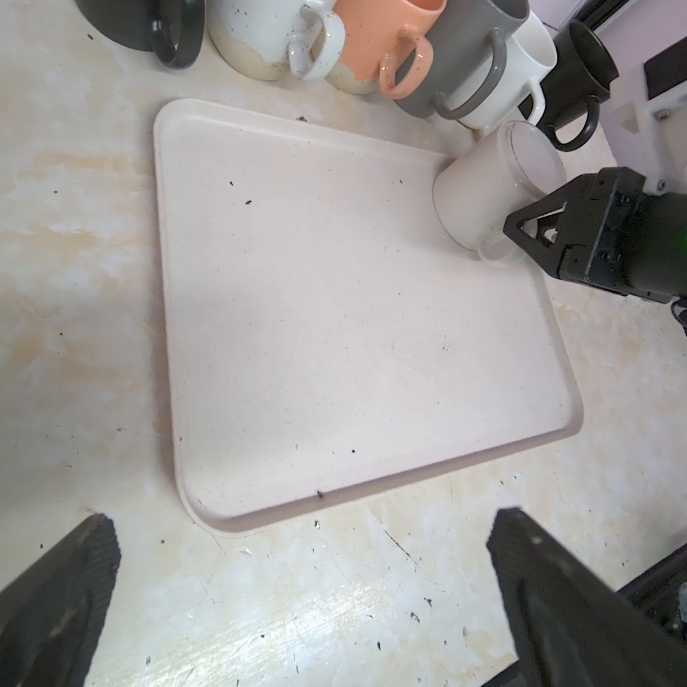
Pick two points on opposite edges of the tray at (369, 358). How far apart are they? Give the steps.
Real size ≈ 27.6 cm
Edges: (283, 119), (391, 486)
Size in the image = √((391 - 283)² + (486 - 119)²) = 383 px
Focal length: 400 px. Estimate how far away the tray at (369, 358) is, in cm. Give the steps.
Distance from the camera = focal length × real size / size in the image = 400 × 27.6 / 383 = 28.8 cm
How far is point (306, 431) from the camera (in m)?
0.27
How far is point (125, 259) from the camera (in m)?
0.25
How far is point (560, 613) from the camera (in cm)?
7.1
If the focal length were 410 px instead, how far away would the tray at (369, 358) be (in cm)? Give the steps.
Distance from the camera = focal length × real size / size in the image = 410 × 27.6 / 383 = 29.5 cm
